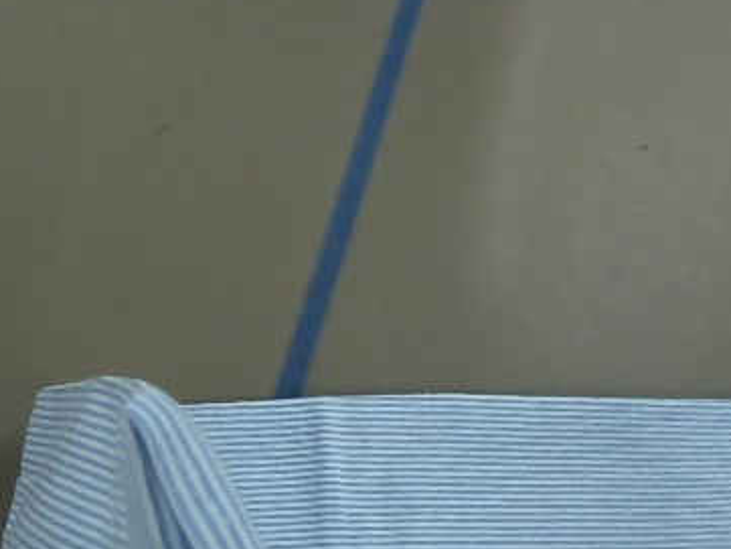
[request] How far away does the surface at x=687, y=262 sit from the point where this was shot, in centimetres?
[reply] 39.7 centimetres
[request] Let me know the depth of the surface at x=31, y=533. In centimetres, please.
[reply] 23.0 centimetres
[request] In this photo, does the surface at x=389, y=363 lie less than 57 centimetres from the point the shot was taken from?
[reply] yes
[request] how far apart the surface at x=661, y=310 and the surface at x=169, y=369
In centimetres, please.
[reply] 19.6 centimetres
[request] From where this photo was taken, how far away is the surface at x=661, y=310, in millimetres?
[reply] 385 millimetres
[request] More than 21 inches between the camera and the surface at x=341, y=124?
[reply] no
